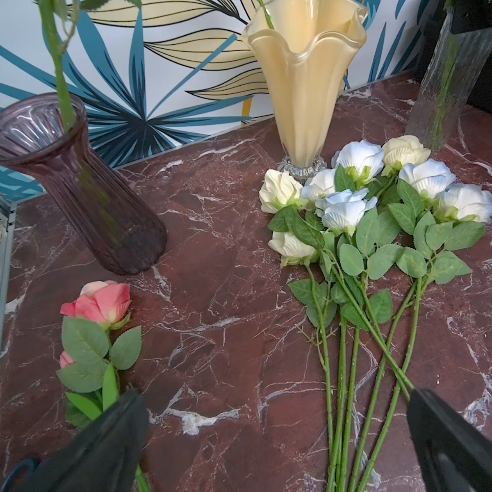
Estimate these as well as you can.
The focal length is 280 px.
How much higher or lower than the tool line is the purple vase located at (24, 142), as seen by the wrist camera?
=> 4.8 centimeters up
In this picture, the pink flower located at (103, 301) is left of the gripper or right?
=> Left
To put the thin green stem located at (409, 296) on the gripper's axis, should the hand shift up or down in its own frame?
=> Down
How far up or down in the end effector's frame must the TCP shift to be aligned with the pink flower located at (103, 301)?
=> 12.9 centimeters down
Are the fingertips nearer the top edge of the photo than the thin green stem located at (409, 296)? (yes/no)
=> No
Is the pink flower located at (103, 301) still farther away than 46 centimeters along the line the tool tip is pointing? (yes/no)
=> No
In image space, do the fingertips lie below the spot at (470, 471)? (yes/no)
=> No
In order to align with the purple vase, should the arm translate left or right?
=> Left
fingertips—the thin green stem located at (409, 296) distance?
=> 33.4 centimeters
